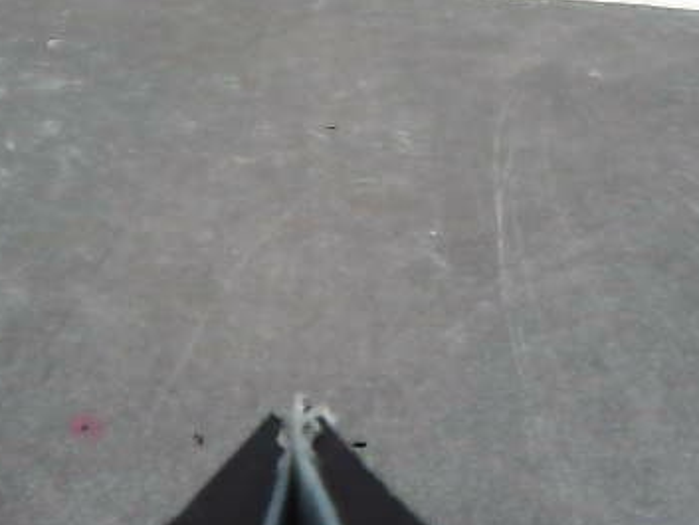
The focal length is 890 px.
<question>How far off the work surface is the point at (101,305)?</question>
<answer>Its height is 0.0 cm.</answer>
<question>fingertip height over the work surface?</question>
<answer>The tips are 11.6 cm up.</answer>
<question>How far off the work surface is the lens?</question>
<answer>It's 21.1 cm up.</answer>
